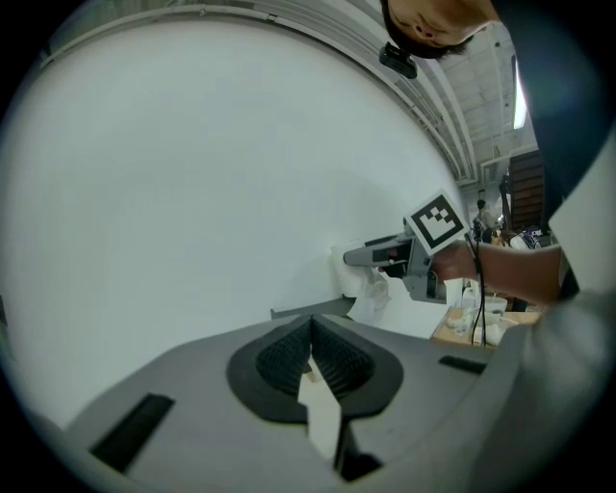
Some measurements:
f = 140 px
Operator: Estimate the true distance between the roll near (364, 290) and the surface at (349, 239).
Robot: 138 mm
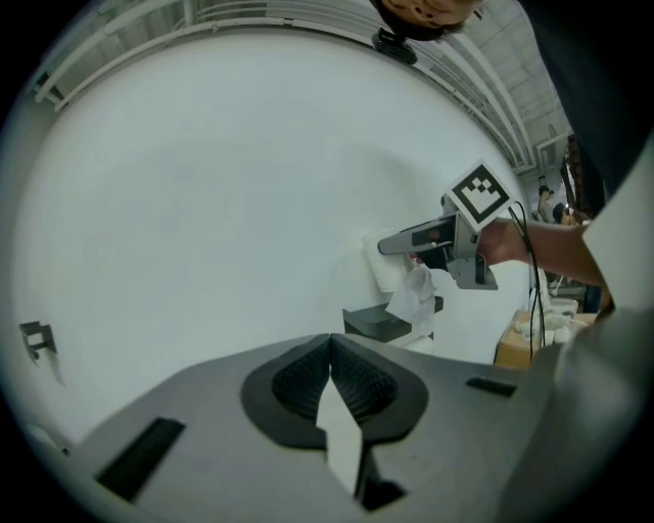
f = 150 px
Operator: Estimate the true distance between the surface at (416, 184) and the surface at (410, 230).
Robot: 284 mm
